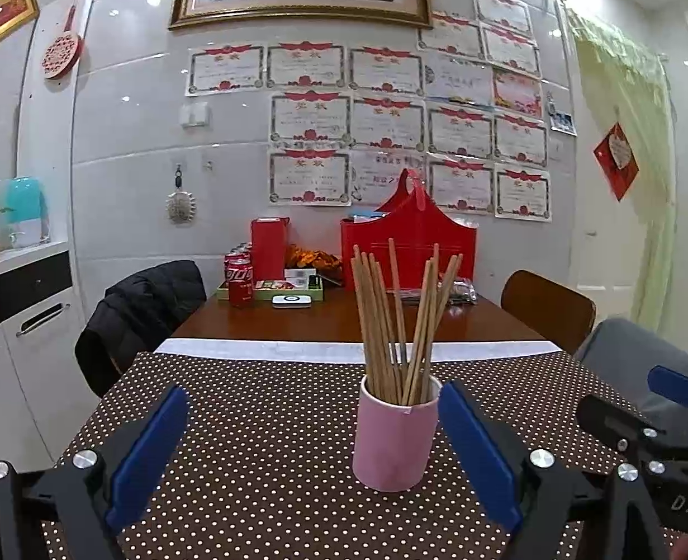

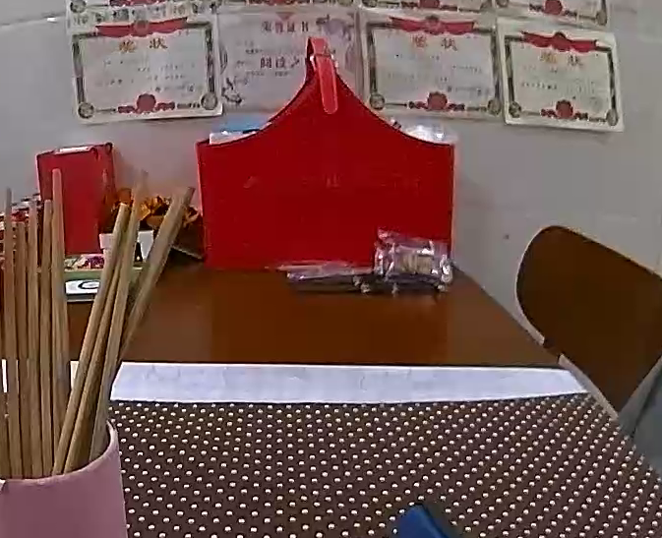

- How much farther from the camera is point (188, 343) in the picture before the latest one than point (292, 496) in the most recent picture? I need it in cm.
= 20.0
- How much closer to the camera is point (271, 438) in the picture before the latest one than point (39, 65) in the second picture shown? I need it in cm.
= 65.9
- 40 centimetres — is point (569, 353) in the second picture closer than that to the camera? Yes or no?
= no
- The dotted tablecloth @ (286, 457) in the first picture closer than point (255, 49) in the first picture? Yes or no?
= yes
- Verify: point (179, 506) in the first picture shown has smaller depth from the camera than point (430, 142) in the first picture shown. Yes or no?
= yes
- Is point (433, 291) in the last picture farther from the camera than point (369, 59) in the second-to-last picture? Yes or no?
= no
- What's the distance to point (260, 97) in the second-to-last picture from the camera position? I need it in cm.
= 104.4
